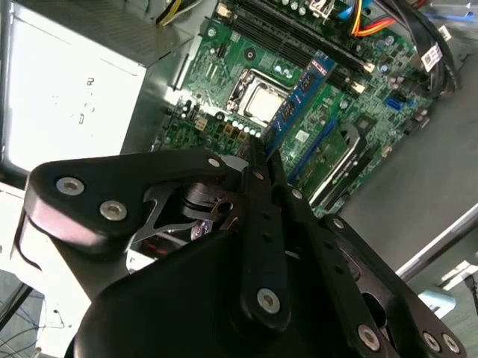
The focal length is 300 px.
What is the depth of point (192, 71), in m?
0.313
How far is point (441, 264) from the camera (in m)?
0.221
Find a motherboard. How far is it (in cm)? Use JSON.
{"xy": [261, 48], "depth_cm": 29.7}
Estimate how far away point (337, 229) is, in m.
0.117
